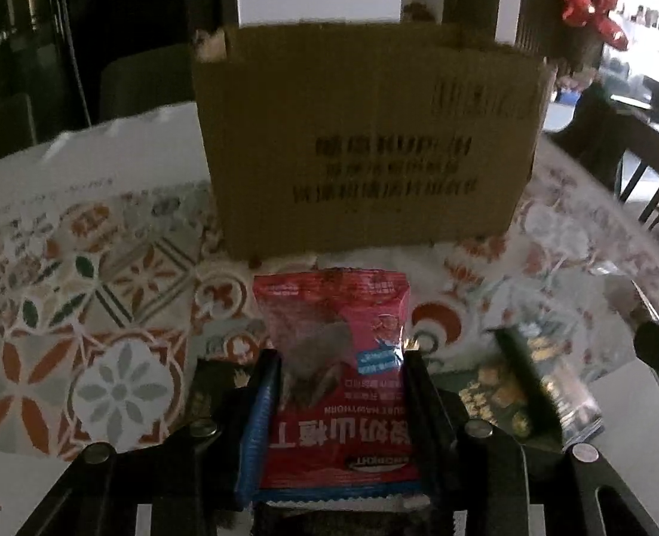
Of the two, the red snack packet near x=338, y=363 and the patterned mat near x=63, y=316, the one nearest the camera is the red snack packet.
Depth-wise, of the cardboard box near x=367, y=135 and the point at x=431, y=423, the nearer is the point at x=431, y=423.
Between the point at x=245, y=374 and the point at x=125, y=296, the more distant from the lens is the point at x=125, y=296.
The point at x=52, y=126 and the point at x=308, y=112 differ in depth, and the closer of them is the point at x=308, y=112.
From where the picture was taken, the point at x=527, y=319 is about 9in away.
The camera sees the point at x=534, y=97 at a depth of 8in.
